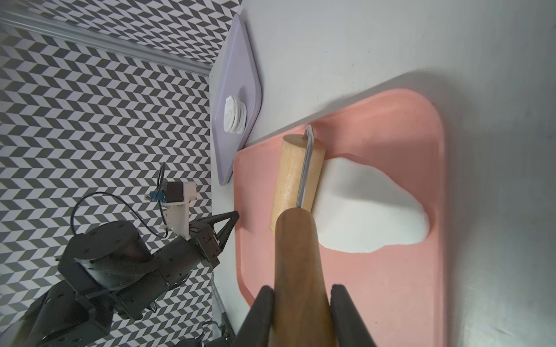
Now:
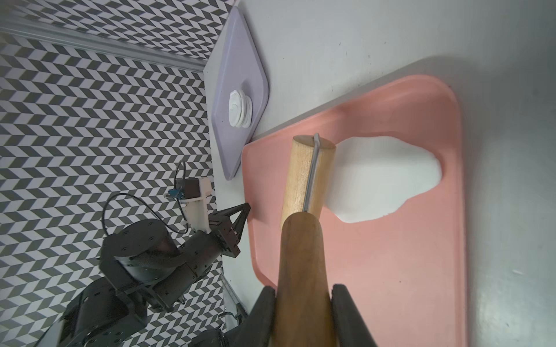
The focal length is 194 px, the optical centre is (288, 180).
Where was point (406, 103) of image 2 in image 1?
[389, 119]
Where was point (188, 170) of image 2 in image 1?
[187, 171]
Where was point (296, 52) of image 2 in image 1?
[289, 61]
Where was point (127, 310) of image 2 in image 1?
[88, 315]
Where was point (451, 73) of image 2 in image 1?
[435, 89]
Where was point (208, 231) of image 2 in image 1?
[188, 237]
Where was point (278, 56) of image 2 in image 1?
[273, 63]
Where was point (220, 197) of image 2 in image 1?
[215, 201]
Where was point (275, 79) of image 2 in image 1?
[268, 87]
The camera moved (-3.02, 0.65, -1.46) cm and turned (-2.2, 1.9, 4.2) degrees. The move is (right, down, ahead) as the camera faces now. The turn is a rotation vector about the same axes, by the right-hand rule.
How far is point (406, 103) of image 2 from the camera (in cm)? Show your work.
Same point in image 1: (389, 119)
Lens distortion: small
Without the rotation = (389, 119) rotated by (2.2, -1.9, -4.2) degrees = (377, 105)
Disparity in x = 377 - 406 = -29 px
Pixels from centre = 377 - 288 = 89 px
Depth = (focal length * move right - pixels from centre * move ahead) / disparity = (194 * (-3.02) - 89 * (-1.46)) / (-29) = (-585.88 - (-129.94)) / (-29) = -455.94 / (-29) = 15.7 cm
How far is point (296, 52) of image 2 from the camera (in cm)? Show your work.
Same point in image 1: (289, 61)
Lens distortion: small, but non-square pixels can throw off triangulation
Depth ~ 26.9 cm
